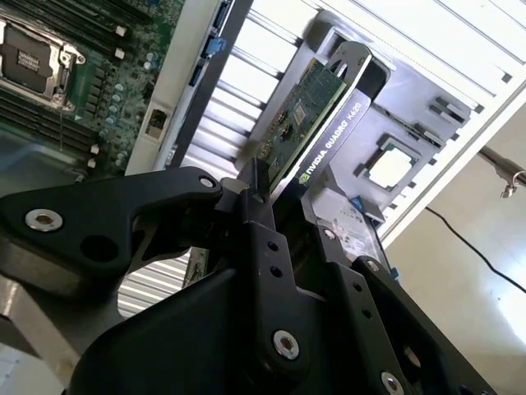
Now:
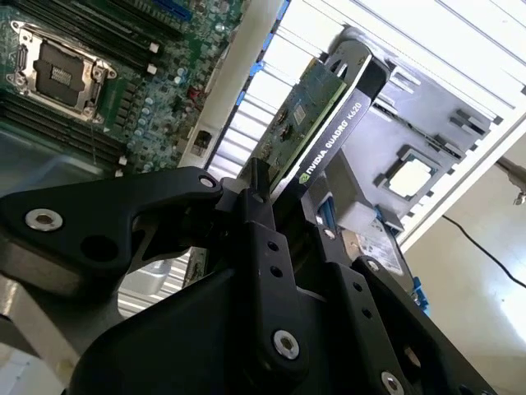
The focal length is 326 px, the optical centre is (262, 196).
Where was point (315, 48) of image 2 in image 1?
[289, 33]
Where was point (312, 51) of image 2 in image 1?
[286, 36]
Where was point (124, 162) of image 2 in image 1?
[96, 151]
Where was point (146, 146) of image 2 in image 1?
[119, 135]
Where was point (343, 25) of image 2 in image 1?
[318, 9]
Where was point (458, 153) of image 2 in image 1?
[438, 142]
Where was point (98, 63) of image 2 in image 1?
[65, 48]
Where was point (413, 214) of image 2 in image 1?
[396, 206]
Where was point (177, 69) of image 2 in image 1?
[146, 54]
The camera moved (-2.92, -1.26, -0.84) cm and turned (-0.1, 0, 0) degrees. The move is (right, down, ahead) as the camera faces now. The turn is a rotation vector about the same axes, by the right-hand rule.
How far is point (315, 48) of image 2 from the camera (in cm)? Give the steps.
Same point in image 1: (289, 33)
Lens distortion: small
Without the rotation = (289, 33) rotated by (0.1, 0, 0) degrees = (289, 32)
Parallax in x = 289 - 315 = -26 px
Pixels from centre = 289 - 262 = 27 px
Depth = (focal length × move right - pixels from centre × move ahead) / parallax = (326 × (-2.92) - 27 × (-0.84)) / (-26) = (-951.92 - (-22.68)) / (-26) = -929.24 / (-26) = 35.7 cm
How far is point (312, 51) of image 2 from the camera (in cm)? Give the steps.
Same point in image 1: (286, 36)
Lens distortion: small
Without the rotation = (286, 36) rotated by (0.1, 0, 0) degrees = (286, 35)
Parallax in x = 286 - 312 = -26 px
Pixels from centre = 286 - 262 = 24 px
Depth = (focal length × move right - pixels from centre × move ahead) / parallax = (326 × (-2.92) - 24 × (-0.84)) / (-26) = (-951.92 - (-20.16)) / (-26) = -931.76 / (-26) = 35.8 cm
